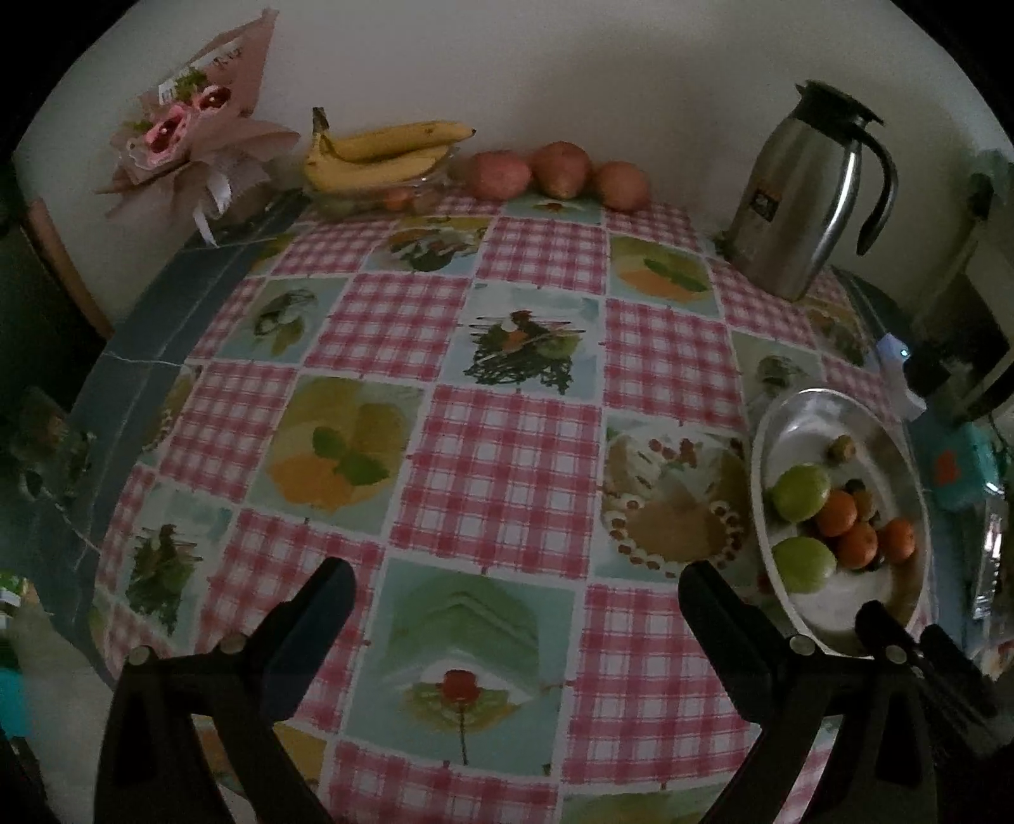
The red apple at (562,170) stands 6 cm high.
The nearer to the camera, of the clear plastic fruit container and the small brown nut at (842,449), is the small brown nut.
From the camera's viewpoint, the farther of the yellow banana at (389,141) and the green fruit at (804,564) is the yellow banana.
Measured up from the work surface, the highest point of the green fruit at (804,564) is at 3 cm.
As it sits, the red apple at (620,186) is 5 cm tall.
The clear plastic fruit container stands 5 cm high.
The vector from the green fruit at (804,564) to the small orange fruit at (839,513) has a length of 6 cm.
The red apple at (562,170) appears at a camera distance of 39 cm.
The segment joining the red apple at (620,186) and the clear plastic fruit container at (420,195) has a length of 24 cm.
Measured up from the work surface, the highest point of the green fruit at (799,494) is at 5 cm.
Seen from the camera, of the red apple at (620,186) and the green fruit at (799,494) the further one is the red apple.
